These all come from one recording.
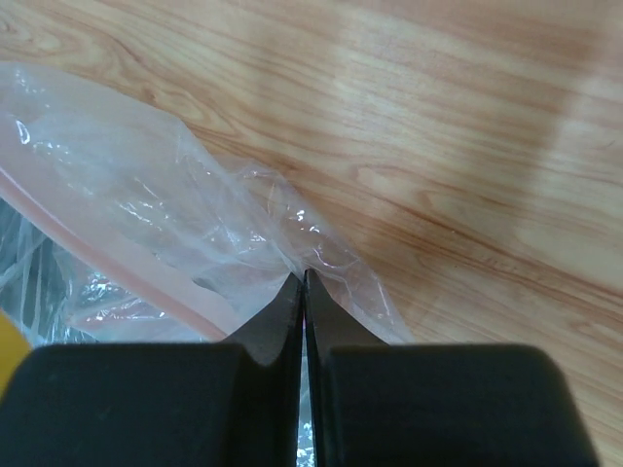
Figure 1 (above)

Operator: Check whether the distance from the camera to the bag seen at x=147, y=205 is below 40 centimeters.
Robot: Yes.
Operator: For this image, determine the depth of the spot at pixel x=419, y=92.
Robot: 10.9 centimeters.
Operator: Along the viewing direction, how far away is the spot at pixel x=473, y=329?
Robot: 13.0 centimeters.
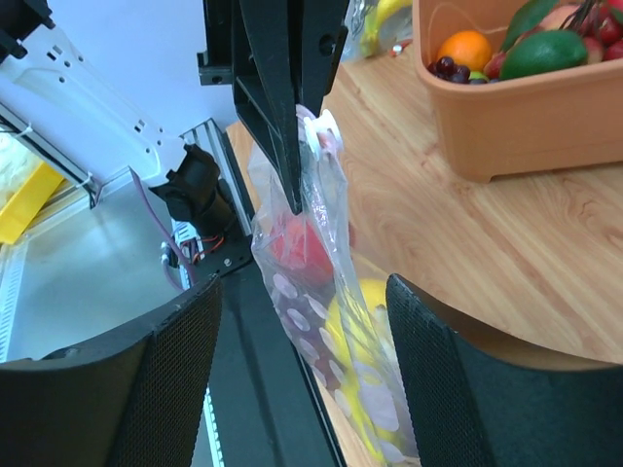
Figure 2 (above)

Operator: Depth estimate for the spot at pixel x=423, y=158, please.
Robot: 54.9 centimeters.
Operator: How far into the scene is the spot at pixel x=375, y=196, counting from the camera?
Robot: 54.2 centimeters.
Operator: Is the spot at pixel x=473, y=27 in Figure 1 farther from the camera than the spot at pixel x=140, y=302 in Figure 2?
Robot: No.
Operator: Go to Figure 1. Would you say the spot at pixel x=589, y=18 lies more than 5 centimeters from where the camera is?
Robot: Yes.
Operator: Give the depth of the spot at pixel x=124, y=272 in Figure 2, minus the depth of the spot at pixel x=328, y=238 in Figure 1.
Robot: 50.1 centimeters.
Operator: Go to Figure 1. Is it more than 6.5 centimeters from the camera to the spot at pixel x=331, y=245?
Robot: Yes.
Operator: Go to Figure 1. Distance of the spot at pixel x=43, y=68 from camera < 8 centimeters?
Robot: No.
